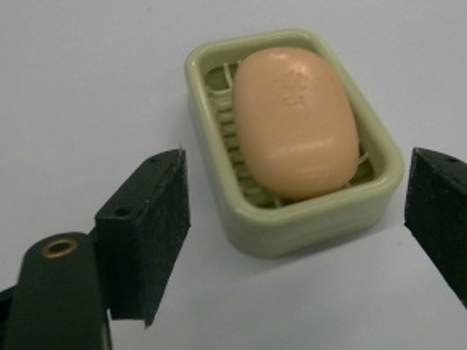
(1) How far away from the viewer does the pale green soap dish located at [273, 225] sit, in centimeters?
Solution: It's 14.5 cm away.
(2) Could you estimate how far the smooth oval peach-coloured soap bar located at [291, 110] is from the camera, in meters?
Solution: About 0.164 m from the camera.
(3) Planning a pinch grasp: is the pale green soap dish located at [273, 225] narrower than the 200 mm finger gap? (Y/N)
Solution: Y
